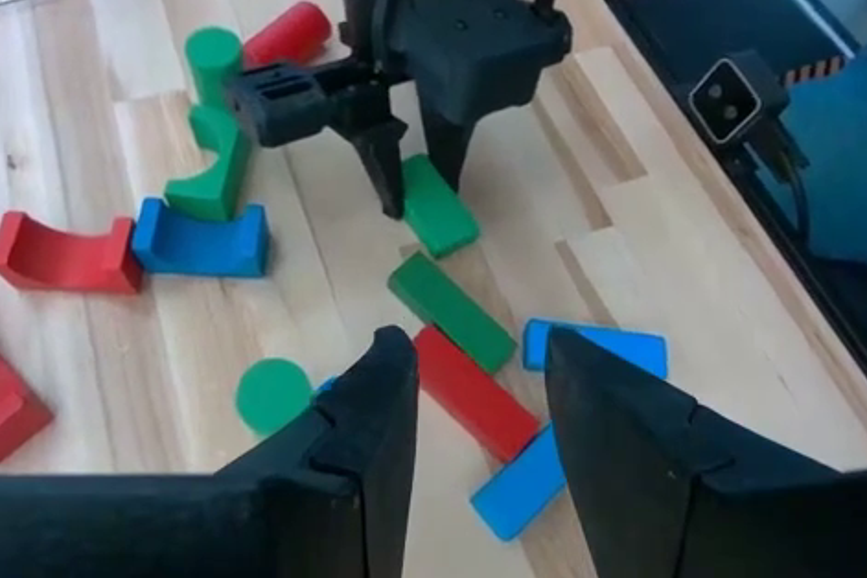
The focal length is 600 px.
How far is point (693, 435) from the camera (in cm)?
6.7
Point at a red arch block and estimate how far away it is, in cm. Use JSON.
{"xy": [45, 258], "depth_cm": 29.6}
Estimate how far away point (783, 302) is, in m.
0.359
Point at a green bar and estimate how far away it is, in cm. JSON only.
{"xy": [422, 286], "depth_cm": 31.8}
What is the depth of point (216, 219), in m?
0.318
